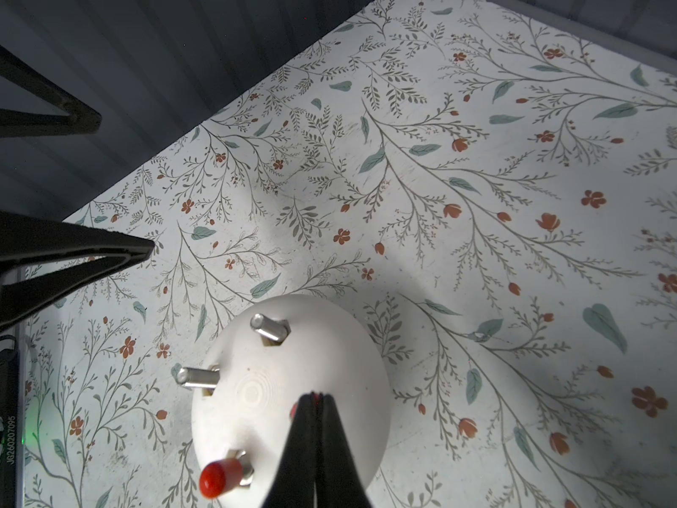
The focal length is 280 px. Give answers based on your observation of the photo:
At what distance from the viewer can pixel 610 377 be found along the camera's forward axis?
20.4cm

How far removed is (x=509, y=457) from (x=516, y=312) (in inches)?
3.63

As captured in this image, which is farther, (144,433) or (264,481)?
(144,433)

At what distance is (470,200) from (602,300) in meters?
0.117

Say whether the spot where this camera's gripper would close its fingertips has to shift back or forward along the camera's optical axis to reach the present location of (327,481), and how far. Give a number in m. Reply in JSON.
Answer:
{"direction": "back", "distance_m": 0.035}

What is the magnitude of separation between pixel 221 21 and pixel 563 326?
48.4 centimetres

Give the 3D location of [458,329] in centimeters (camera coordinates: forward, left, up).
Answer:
(23.2, -9.4, -5.5)

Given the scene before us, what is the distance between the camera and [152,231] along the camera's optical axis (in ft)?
1.119

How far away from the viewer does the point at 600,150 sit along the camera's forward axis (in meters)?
0.267

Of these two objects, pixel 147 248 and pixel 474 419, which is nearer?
pixel 147 248

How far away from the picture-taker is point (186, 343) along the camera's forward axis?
0.895ft

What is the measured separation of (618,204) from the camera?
0.247 metres

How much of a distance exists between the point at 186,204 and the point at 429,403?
1.090 ft

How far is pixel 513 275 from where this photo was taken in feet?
0.789

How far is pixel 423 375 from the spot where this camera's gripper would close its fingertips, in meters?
0.151

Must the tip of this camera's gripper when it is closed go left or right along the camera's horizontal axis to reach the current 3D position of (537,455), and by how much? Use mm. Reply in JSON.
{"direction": "right", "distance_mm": 133}

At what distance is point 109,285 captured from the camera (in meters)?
0.319

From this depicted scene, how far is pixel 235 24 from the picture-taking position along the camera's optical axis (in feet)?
1.213

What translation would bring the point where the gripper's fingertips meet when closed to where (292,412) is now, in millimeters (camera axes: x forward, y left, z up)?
(26, 14, -14)

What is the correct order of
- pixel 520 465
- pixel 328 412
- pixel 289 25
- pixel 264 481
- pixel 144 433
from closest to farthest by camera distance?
1. pixel 328 412
2. pixel 264 481
3. pixel 520 465
4. pixel 144 433
5. pixel 289 25

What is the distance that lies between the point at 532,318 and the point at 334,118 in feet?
0.927

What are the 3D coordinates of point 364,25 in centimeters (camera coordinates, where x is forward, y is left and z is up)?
(41.4, -3.7, 31.2)

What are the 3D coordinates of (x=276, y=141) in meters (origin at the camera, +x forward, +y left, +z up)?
(0.358, 0.082, 0.134)

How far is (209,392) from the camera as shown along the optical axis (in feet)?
0.450

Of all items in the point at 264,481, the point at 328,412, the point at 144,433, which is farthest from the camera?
the point at 144,433

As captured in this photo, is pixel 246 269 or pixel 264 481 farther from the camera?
pixel 246 269

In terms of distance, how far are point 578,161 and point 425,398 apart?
23.6cm
